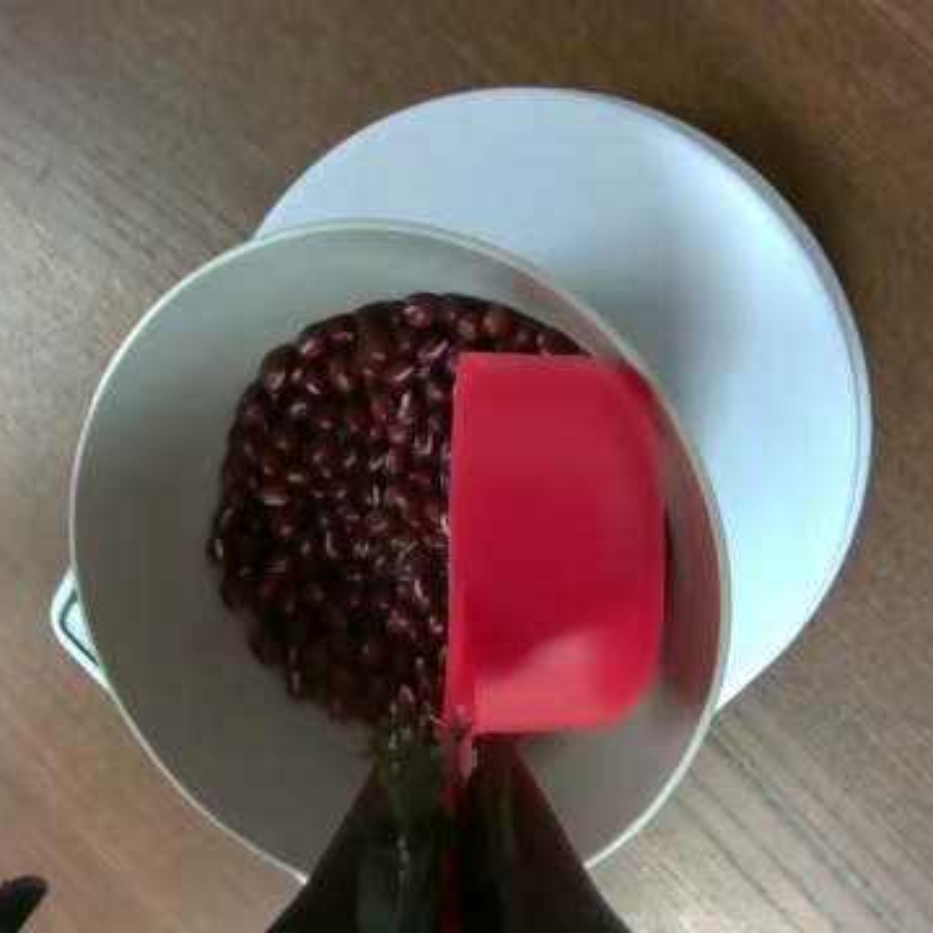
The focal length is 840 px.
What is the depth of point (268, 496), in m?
0.169
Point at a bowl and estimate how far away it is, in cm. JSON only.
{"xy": [260, 760], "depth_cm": 16.6}
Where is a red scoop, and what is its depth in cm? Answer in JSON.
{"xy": [555, 478], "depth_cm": 10.0}
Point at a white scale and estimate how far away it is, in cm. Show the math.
Pixel: (561, 172)
Opposite edges: (413, 107), (846, 547)
Span in pixels = √((846 − 413)² + (547 − 107)²) = 617 px
True span ≈ 12.3 cm
Distance = focal length × true span / span in pixels = 840 × 12.3 / 617 = 16.7 cm
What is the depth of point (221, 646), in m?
0.174
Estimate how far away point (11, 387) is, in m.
0.264
